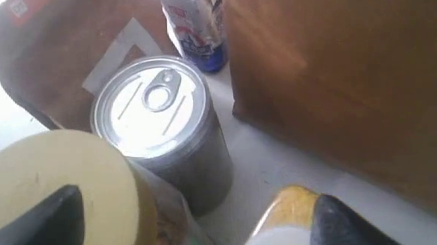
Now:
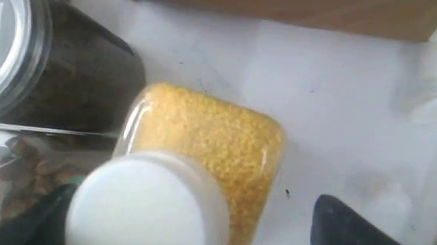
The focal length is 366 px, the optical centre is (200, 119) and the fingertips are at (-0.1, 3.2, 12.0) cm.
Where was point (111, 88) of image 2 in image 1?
[214, 181]
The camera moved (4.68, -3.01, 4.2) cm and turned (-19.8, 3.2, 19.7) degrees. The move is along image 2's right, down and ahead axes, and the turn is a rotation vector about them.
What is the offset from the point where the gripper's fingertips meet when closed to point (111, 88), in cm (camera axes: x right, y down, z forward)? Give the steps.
Match in image 1: (214, 181)
Lens distortion: small
With the camera's turn undone = (214, 181) rotated by (19.8, -3.2, -19.7) degrees = (192, 51)
Parallax in x = 192 − 111 = 81 px
Pixels from centre = 192 − 200 = -8 px
Depth = (focal length × move right − pixels from centre × move ahead) ÷ parallax = (366 × 4.68 − (-8) × 4.2) ÷ 81 = (1712.88 − (-33.6)) ÷ 81 = 1746.48 ÷ 81 = 21.6 cm
Right of the camera = (x − centre x) × depth ÷ focal length = (111 − 200) × 21.6 ÷ 366 = -5.3 cm
Down from the camera = (y − centre y) × depth ÷ focal length = (88 − 119) × 21.6 ÷ 366 = -1.8 cm
From the fingertips = (right, down, depth) − fingertips = (-5.3, -1.8, 21.6) − (-0.1, 3.2, 12.0) = (-5.2, -5.0, 9.6) cm
If I closed now, would that point be between the fingertips? no
